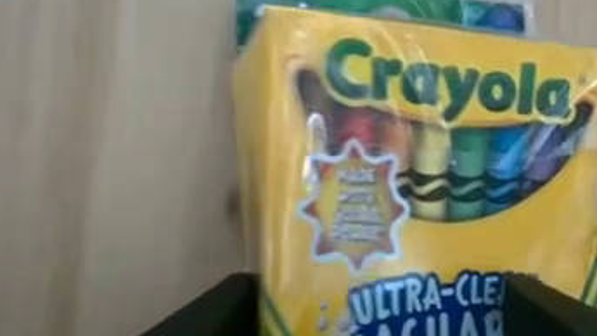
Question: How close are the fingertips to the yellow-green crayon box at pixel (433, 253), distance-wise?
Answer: 2.0 cm.

